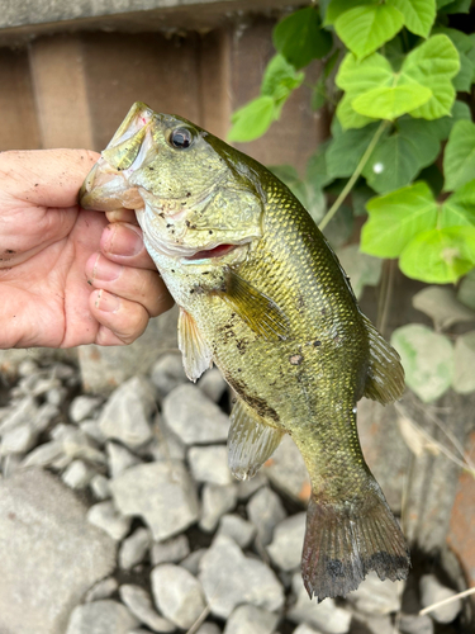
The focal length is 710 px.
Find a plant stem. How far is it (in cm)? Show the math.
Pixel: (354, 176)
Opposite edges: (321, 230), (388, 121)
Size in the image = sqrt((388 - 321)^2 + (230 - 121)^2) = 128 px
True size: about 9.0 cm
Depth = focal length * true size / size in the image = 710 * 9.0 / 128 = 49.9 cm
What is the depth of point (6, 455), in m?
0.706
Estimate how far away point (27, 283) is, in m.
0.482
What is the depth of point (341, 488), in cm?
42.4
